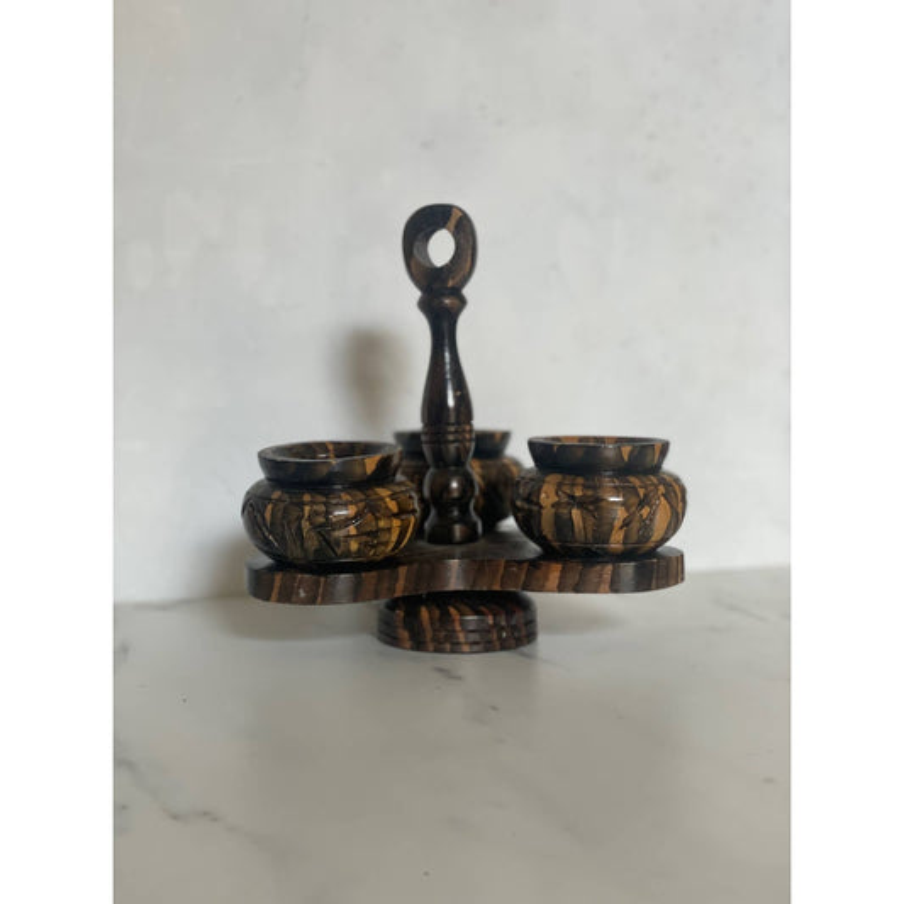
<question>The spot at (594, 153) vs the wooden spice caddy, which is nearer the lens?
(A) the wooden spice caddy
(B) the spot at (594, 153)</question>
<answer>(A) the wooden spice caddy</answer>
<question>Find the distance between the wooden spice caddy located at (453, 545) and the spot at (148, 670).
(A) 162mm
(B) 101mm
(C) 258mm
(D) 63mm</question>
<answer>(A) 162mm</answer>
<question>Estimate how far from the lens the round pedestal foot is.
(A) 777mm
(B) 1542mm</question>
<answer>(A) 777mm</answer>
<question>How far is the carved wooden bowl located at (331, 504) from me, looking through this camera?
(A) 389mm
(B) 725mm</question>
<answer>(B) 725mm</answer>
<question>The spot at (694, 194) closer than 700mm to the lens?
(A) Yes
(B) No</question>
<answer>(B) No</answer>
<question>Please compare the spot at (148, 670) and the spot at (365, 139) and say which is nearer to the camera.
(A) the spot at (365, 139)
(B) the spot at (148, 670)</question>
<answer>(B) the spot at (148, 670)</answer>
